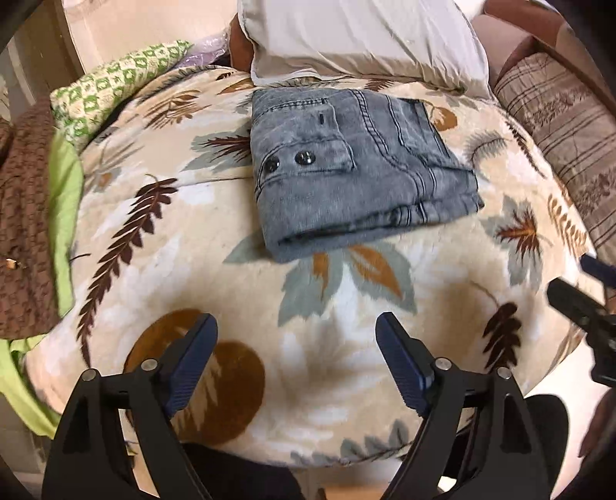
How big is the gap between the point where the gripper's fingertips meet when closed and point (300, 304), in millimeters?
42

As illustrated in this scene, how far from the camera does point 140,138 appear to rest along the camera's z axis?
317 mm

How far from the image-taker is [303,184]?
0.503 feet

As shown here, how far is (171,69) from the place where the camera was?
423 mm

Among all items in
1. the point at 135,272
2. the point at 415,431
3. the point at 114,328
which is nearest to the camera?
the point at 415,431

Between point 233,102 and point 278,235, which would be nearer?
point 278,235

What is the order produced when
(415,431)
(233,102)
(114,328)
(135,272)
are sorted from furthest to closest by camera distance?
(233,102)
(135,272)
(114,328)
(415,431)

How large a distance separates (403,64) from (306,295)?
1.696 ft

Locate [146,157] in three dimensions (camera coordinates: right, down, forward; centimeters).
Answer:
(-22.7, -14.3, 28.5)

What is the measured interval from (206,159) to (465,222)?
314 millimetres

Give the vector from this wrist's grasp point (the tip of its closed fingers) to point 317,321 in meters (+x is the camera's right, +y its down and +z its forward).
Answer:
(0.015, 0.015, 0.035)

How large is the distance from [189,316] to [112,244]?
139 millimetres

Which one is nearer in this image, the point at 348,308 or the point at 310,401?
the point at 310,401

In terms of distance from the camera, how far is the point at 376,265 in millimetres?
186

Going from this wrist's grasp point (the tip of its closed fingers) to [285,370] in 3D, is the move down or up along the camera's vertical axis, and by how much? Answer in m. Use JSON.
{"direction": "down", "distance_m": 0.048}

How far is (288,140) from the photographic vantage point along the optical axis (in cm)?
16.9

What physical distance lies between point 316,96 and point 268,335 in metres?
0.237

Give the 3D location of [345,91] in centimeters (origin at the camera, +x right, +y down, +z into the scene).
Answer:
(5.5, -18.1, 21.9)

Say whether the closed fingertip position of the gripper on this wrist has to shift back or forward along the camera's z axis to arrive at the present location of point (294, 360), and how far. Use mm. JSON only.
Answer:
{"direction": "forward", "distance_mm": 23}

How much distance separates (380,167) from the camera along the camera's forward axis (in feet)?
0.555

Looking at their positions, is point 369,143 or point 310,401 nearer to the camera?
point 310,401

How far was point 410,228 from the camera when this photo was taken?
20.3 centimetres

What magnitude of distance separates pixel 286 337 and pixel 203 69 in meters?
0.628

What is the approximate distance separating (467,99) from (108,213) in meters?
0.769

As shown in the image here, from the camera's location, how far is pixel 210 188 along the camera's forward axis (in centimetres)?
23.8

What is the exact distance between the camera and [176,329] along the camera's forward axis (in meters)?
0.163

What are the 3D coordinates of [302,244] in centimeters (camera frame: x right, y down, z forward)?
(0.5, -0.5, 18.3)
